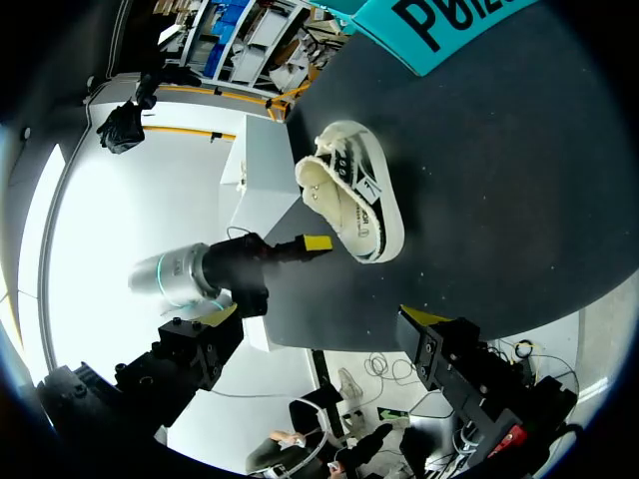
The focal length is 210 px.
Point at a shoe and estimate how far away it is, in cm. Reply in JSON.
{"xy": [344, 180], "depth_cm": 25.7}
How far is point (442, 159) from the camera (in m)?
0.229
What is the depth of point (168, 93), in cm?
134.0
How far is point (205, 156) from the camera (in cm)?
163.4
